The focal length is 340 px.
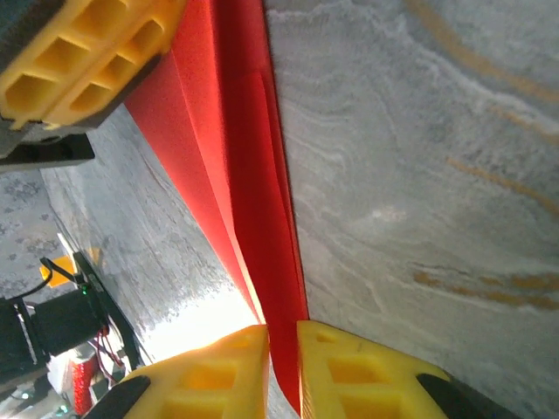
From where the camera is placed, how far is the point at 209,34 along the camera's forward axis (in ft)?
0.263

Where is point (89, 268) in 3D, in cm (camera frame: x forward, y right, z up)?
(42.9, -24.2, -7.4)

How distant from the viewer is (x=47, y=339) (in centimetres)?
35.7

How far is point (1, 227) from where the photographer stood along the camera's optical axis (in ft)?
1.900

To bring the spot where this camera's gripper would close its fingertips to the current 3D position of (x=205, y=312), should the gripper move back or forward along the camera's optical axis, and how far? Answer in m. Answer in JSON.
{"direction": "forward", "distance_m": 0.061}

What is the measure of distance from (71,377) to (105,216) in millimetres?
701

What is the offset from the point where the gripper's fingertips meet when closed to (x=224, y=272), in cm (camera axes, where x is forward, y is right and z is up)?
(3.3, -2.2, 1.2)

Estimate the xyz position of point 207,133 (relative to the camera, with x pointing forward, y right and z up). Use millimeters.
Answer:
(98, -21, 22)

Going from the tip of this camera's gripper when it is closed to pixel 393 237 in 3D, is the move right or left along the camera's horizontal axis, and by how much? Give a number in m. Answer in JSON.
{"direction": "right", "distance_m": 0.020}

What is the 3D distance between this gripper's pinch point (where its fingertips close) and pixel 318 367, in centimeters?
2.7

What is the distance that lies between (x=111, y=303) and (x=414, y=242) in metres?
0.382

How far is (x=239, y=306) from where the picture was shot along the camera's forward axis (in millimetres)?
125

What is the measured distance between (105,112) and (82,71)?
0.025 metres

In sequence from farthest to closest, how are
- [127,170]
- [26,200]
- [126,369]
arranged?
[26,200]
[126,369]
[127,170]

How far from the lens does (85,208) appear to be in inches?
12.75

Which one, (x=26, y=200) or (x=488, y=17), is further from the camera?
(x=26, y=200)

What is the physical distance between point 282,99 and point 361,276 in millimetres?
43

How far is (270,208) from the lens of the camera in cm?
8.7

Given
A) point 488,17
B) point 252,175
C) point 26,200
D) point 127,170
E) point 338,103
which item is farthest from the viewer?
point 26,200

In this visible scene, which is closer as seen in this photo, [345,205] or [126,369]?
[345,205]

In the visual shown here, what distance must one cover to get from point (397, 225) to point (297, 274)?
1.36 inches

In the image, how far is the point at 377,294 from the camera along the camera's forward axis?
71 mm

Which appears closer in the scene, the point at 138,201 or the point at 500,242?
the point at 500,242

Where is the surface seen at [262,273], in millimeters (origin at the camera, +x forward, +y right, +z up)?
(94, -5, -18)

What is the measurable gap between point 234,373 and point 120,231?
7.91 inches

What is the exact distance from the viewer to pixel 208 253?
133mm

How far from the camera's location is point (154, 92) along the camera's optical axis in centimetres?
12.0
